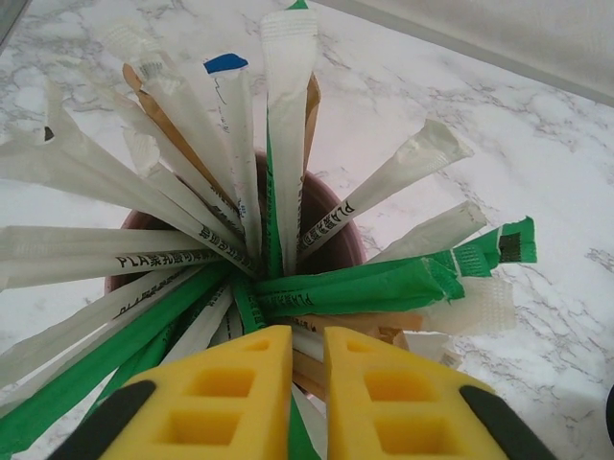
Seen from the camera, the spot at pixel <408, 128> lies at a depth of 352mm.
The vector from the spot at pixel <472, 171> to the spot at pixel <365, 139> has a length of 106mm.
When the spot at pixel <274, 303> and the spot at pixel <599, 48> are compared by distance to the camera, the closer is the spot at pixel <274, 303>.
